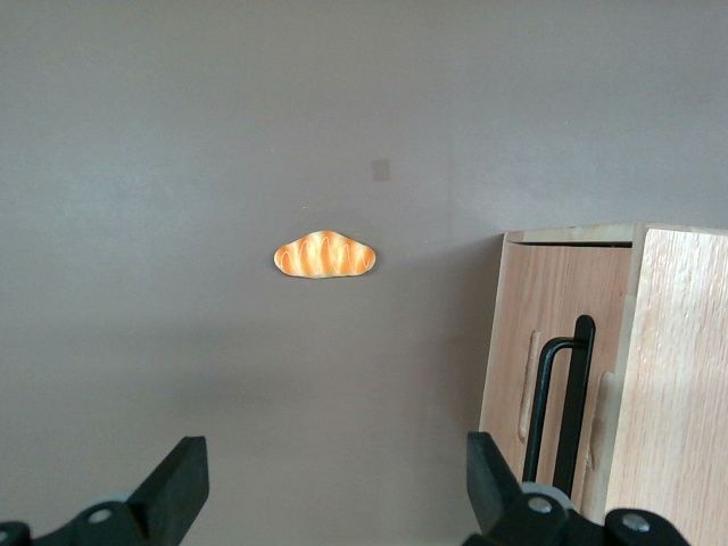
Q1. Is the long slim black handle closer to the image's left edge than to its right edge?
(A) no
(B) yes
A1. (A)

Q2. Does hugging the left side of the frame give less or more clearance from the long slim black handle than hugging the right side?
(A) more
(B) less
A2. (A)

